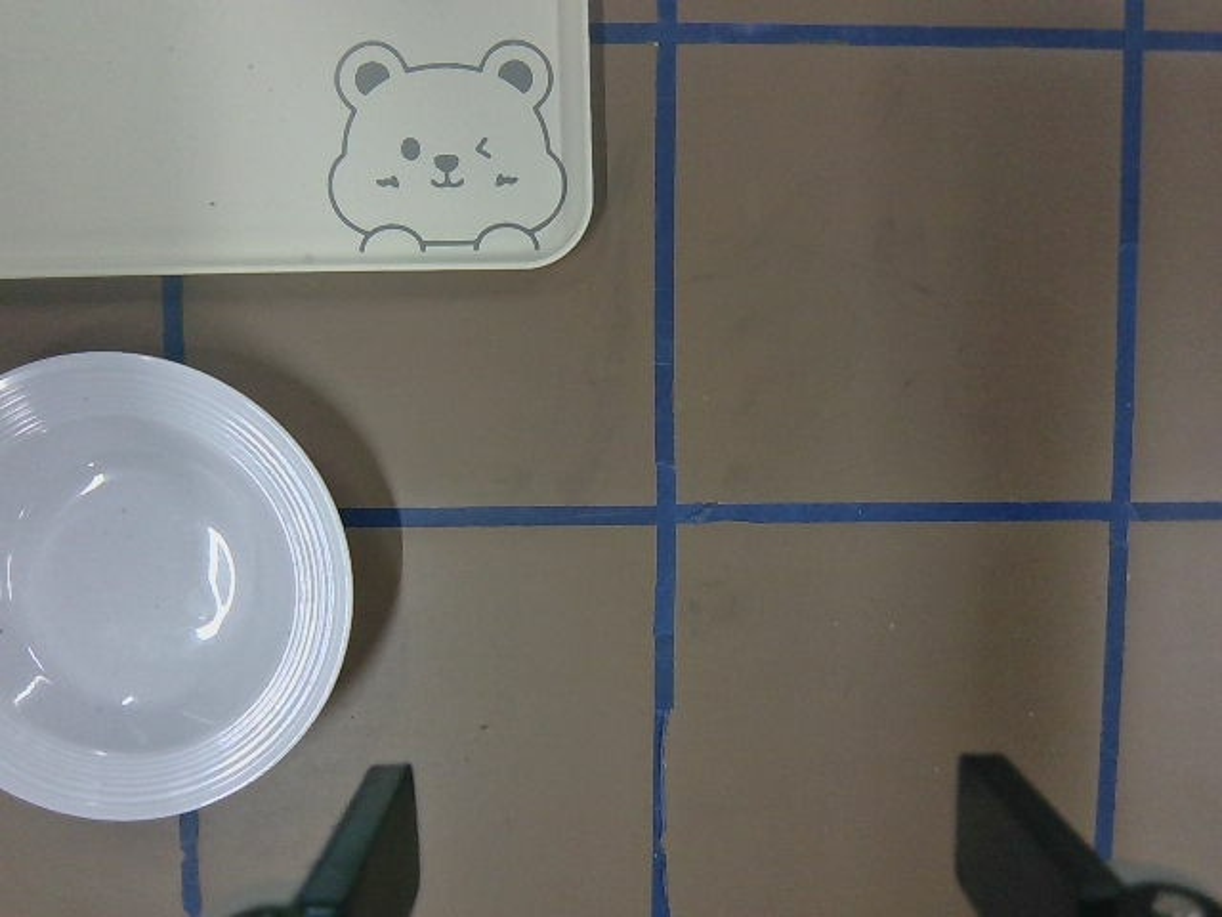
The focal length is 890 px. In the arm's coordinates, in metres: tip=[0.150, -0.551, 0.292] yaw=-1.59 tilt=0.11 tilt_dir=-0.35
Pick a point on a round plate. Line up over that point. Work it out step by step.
Round plate: at (132, 583)
Spot straight below the gripper: (620, 565)
Error right in the picture ≈ -0.247 m
Error up in the picture ≈ -0.001 m
Picture right, in the arm's axes = (cos(yaw), sin(yaw)) = (cos(-1.59), sin(-1.59)) = (-0.019, -1.000)
Picture up, in the arm's axes = (-sin(yaw), cos(yaw)) = (1.000, -0.019)
Move = error right × picture right + error up × picture up = -0.247 × (-0.019, -1.000) + (-0.001) × (1.000, -0.019) = (0.004, 0.247) m
New position = tip + move = (0.150, -0.551) + (0.004, 0.247) = (0.154, -0.304) m
Distance to move = √(0.004² + 0.247²) = 0.247 m
Already lined up (within 0.02 m)? 0.247 ≥ 0.02, so no
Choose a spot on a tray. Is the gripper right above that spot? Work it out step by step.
Tray: at (189, 153)
Spot straight below the gripper: (620, 565)
Error right in the picture ≈ -0.206 m
Error up in the picture ≈ 0.211 m
Picture right, in the arm's axes = (cos(yaw), sin(yaw)) = (cos(-1.59), sin(-1.59)) = (-0.019, -1.000)
Picture up, in the arm's axes = (-sin(yaw), cos(yaw)) = (1.000, -0.019)
Move = error right × picture right + error up × picture up = -0.206 × (-0.019, -1.000) + 0.211 × (1.000, -0.019) = (0.215, 0.202) m
New position = tip + move = (0.150, -0.551) + (0.215, 0.202) = (0.365, -0.349) m
Distance to move = √(0.215² + 0.202²) = 0.295 m
Lined up (within 0.02 m)? 0.295 ≥ 0.02, so no
